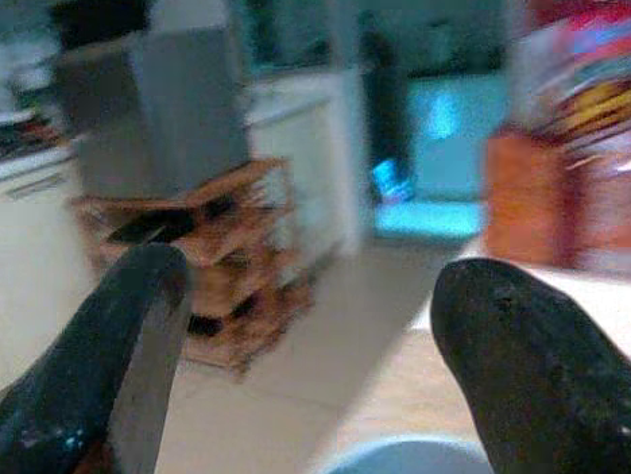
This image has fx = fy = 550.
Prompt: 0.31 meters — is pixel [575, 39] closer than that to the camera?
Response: No

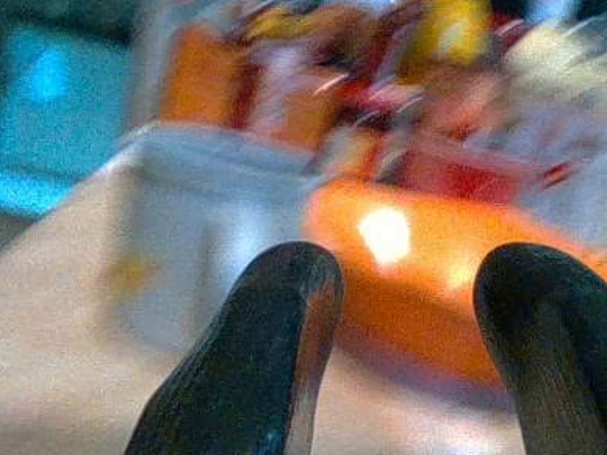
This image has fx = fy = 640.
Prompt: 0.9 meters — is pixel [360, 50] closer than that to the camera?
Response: Yes

